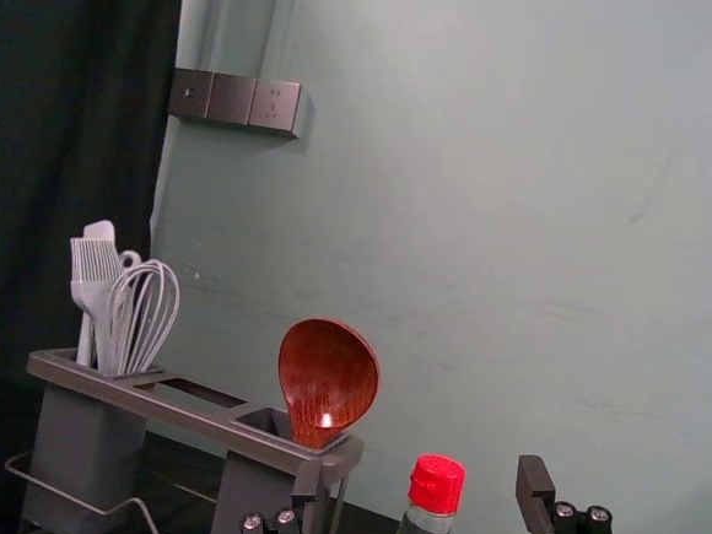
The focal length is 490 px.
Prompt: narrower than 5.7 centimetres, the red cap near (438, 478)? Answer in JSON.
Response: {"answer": true}

